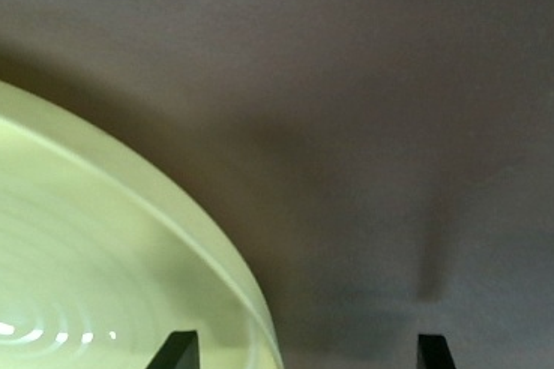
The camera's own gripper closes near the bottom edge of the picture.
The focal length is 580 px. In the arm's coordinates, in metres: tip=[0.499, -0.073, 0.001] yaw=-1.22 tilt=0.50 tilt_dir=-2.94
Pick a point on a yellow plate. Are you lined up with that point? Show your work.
Yellow plate: pixel (36, 257)
Spot straight below the gripper: (313, 342)
Error right in the image: about -0.068 m
Error up in the image: about 0.038 m
Image right, in the arm's axes = (cos(yaw), sin(yaw)) = (cos(-1.22), sin(-1.22)) = (0.344, -0.939)
Image up, in the arm's axes = (-sin(yaw), cos(yaw)) = (0.939, 0.344)
Move = error right * image right + error up * image up = -0.068 * (0.344, -0.939) + 0.038 * (0.939, 0.344) = (0.012, 0.077) m
Target = tip + move = (0.499, -0.073) + (0.012, 0.077) = (0.511, 0.004) m
Length of the move = sqrt(0.012^2 + 0.077^2) = 0.078 m
Lined up (within 0.02 m)? 0.078 >= 0.02, so no
